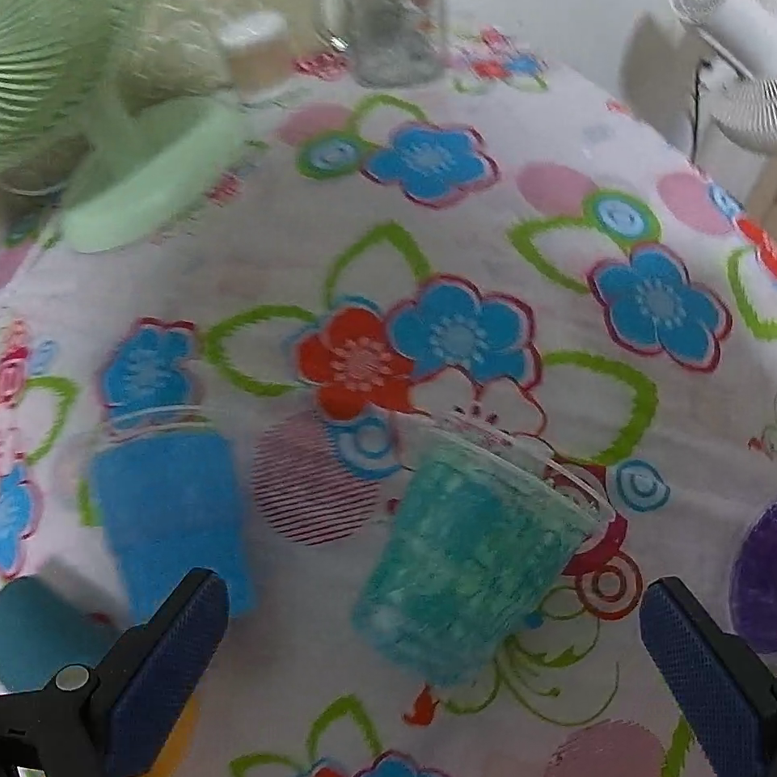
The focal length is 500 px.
In this photo, which way should my eyes move to go from the blue cup seen at (167,504) to the teal cup seen at (474,555), left or right?
Answer: right
If the photo is flipped horizontally, on which side of the teal cup seen at (474,555) would the blue cup seen at (167,504) appear: left or right?
Answer: right
